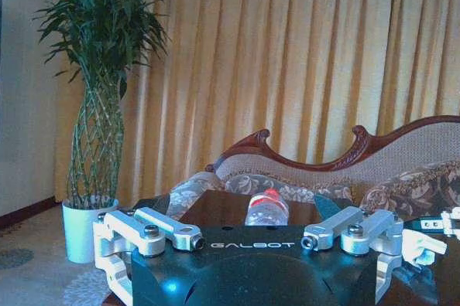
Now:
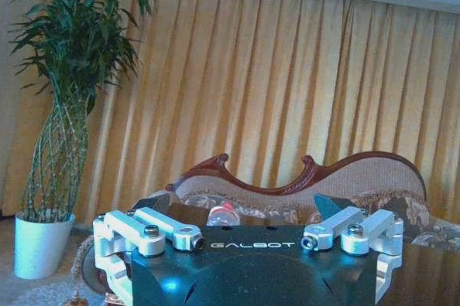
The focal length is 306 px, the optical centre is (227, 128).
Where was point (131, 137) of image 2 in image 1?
[167, 118]
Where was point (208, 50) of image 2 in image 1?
[240, 19]
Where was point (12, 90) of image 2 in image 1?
[49, 80]
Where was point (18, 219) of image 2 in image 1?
[64, 206]
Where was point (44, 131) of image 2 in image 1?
[79, 119]
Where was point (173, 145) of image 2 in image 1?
[210, 124]
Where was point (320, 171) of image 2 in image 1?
[375, 142]
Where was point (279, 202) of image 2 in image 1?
[329, 179]
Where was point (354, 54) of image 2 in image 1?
[408, 5]
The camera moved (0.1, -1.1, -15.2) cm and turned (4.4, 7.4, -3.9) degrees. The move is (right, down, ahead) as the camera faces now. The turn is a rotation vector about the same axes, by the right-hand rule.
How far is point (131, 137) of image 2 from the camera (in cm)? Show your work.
Same point in image 1: (167, 118)
Lens distortion: small
With the camera's turn undone = (167, 118) rotated by (-4.4, -7.4, 3.9) degrees = (125, 136)
Parallax in x = 125 - 131 = -6 px, too small to triangulate
Estimated depth ≈ 259.3 cm
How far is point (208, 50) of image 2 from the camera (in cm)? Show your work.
Same point in image 1: (240, 19)
Lens distortion: small
With the camera's turn undone = (240, 19) rotated by (-4.4, -7.4, 3.9) degrees = (207, 44)
Parallax in y = 44 - 50 = -6 px, too small to triangulate
Estimated depth ≈ 261.0 cm
